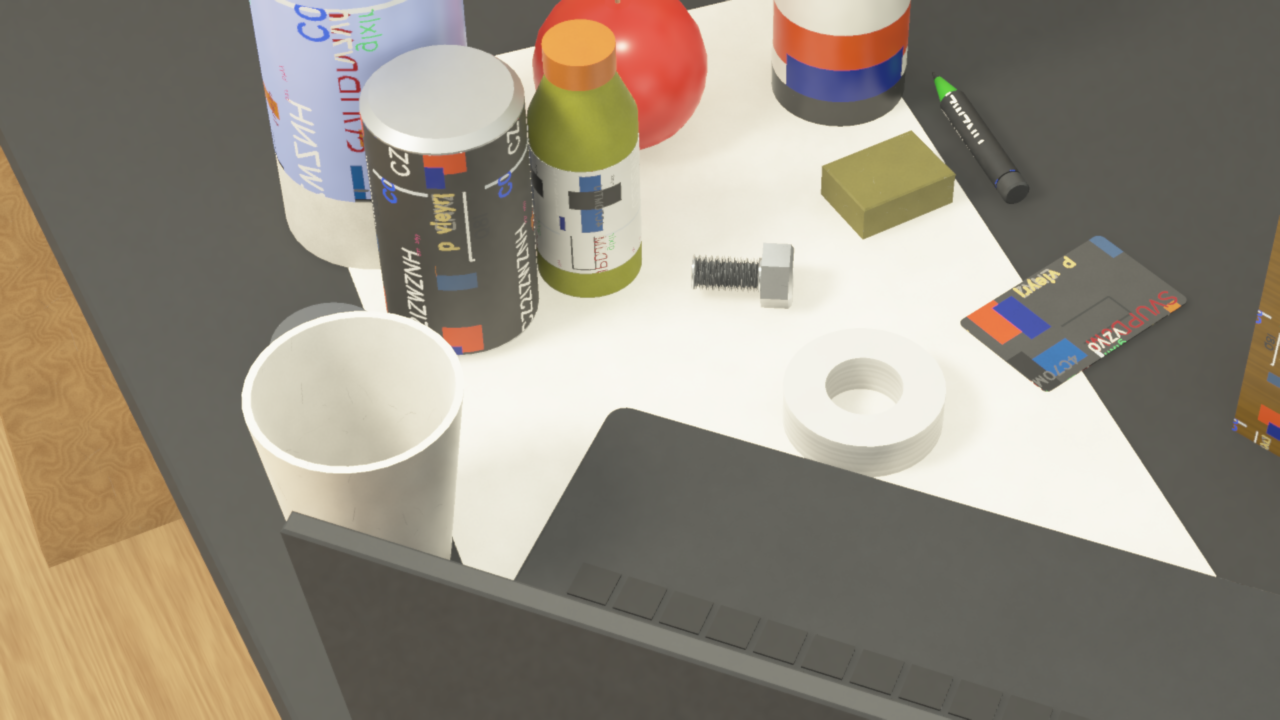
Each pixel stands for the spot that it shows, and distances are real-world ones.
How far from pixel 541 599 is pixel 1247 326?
458 millimetres

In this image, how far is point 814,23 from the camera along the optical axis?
111.4cm

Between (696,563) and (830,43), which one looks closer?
(696,563)

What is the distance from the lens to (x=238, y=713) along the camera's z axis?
177.8 cm

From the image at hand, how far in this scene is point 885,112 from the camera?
1.158 meters

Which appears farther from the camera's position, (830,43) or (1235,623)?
(830,43)

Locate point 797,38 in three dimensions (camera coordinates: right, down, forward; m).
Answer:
(0.071, -0.146, 1.127)

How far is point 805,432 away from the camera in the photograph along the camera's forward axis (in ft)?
3.285

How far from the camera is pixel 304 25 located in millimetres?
1000

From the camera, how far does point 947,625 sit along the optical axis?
93.6 centimetres

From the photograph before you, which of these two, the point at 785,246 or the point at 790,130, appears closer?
the point at 785,246

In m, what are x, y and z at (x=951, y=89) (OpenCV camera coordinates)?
(0.145, -0.126, 1.155)

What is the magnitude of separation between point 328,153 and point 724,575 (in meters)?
0.253

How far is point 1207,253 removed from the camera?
1092 mm

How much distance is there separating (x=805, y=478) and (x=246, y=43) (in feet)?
1.290

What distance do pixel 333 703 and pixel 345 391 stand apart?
0.394ft

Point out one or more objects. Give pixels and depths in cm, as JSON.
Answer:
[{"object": "cup", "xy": [359, 418], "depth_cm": 97.1}, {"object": "can", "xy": [452, 194], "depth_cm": 98.4}]

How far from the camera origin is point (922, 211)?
3.635 feet
